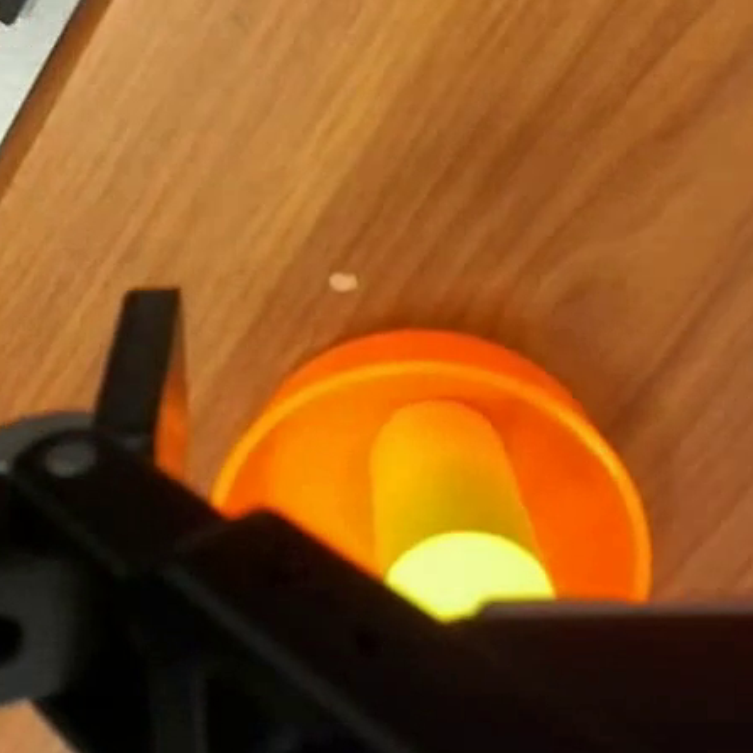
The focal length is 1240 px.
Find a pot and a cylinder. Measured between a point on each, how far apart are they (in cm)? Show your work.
Pot: pixel (303, 433), depth ≈ 27.2 cm
Cylinder: pixel (456, 509), depth ≈ 20.4 cm
Gap in the image plane ≈ 2.5 cm
Depth gap = 27.2 − 20.4 = 6.8 cm
Straight-line distance = √(gap in the image plane² + depth gap²) = √(2.5² + 6.8²) = 7.2 cm
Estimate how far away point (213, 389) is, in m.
0.275
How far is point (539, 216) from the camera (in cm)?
25.8
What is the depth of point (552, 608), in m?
0.100
